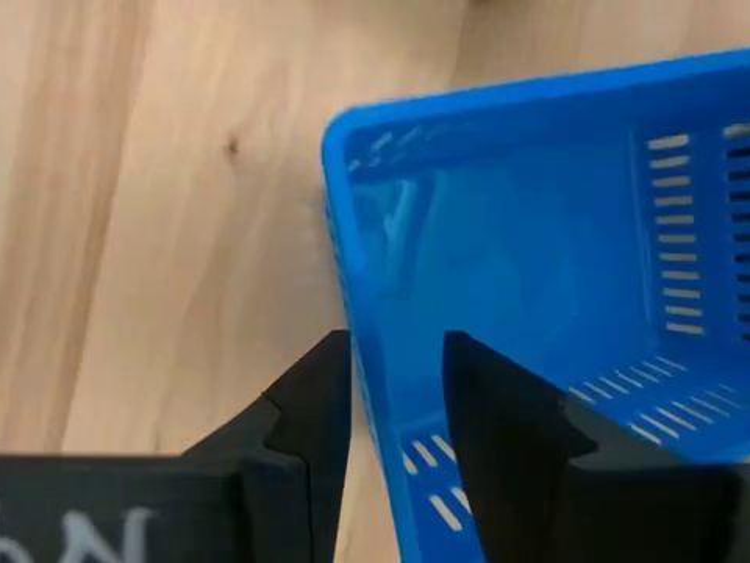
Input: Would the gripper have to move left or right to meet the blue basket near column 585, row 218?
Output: right
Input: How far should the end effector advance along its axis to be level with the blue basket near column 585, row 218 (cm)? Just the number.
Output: 9.2
